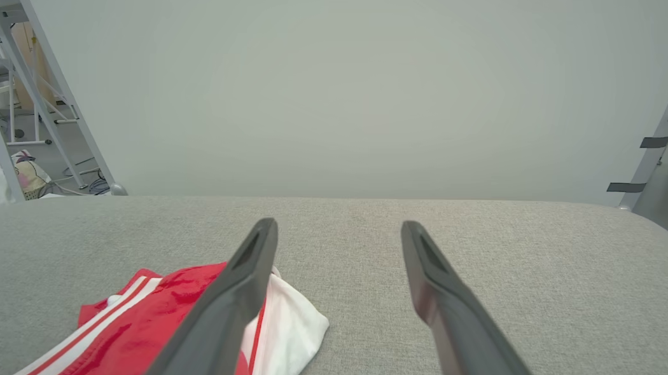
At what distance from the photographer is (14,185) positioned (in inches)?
40.77

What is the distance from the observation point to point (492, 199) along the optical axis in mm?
645

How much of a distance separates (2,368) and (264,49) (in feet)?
1.802

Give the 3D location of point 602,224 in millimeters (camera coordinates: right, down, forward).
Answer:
(336, 47, 386)

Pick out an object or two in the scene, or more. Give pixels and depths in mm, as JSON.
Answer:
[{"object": "garment", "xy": [111, 354], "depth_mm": 188}]

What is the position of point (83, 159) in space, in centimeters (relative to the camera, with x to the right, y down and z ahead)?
(-135.1, -15.4, 163.5)

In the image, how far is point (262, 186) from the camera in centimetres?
73.2

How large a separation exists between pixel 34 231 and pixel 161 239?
0.220 metres

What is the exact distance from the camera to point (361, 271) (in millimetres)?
319

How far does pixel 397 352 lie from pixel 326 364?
57mm

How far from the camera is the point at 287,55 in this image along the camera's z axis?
1.876 feet

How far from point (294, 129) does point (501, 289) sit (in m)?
0.475

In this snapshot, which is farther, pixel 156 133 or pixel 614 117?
pixel 156 133

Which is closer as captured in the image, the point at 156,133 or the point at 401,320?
the point at 401,320

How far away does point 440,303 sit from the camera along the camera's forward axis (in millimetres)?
76

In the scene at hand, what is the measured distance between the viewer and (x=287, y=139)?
0.657 metres

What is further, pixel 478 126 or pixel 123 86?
pixel 123 86

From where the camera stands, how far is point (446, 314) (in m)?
0.073
